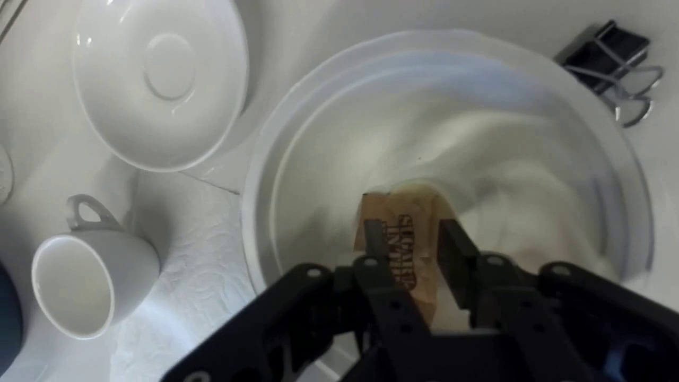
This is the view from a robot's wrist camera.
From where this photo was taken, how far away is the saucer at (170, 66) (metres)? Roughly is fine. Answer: About 0.23 metres.
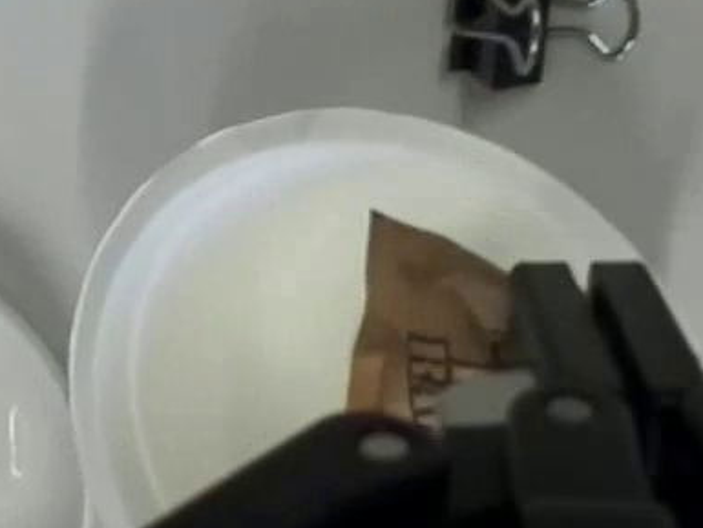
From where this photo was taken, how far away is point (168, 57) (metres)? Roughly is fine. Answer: About 0.34 metres.
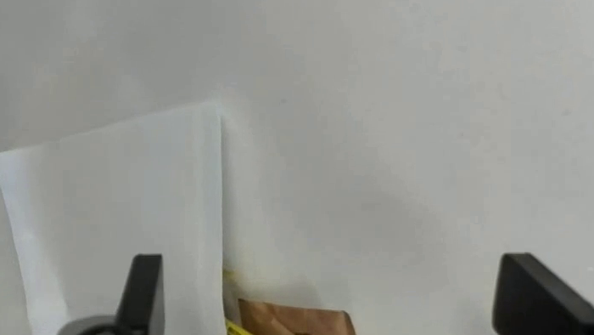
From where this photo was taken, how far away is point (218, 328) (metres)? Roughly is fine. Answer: About 0.22 metres.
